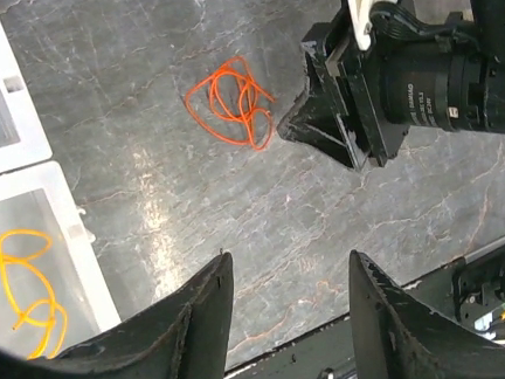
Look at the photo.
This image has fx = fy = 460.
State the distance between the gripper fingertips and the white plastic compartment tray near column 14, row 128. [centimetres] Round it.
15 cm
